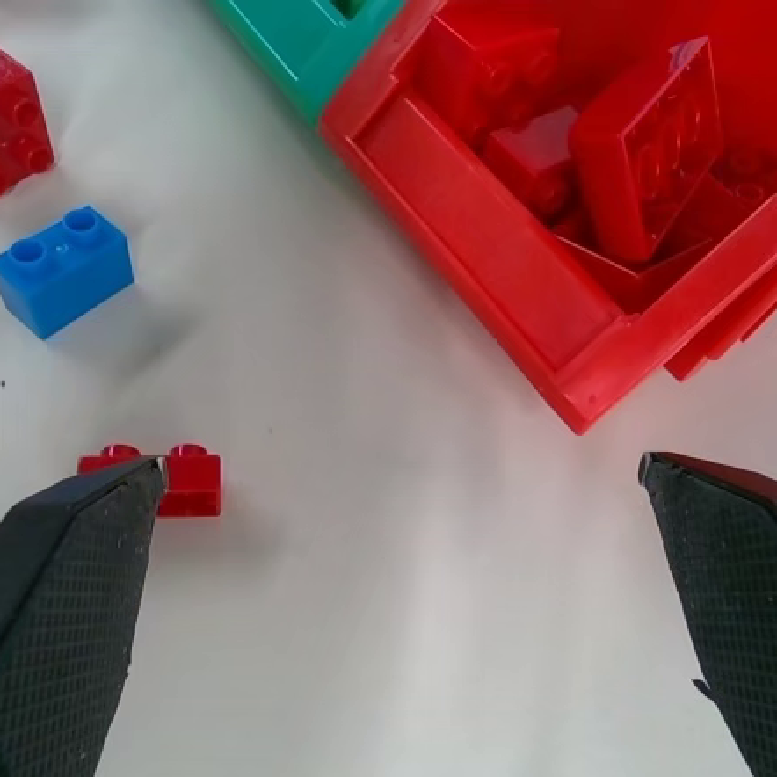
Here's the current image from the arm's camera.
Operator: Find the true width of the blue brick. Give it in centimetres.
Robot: Approximately 2.4 cm.
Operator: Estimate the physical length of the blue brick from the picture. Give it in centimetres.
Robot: Approximately 3.8 cm.
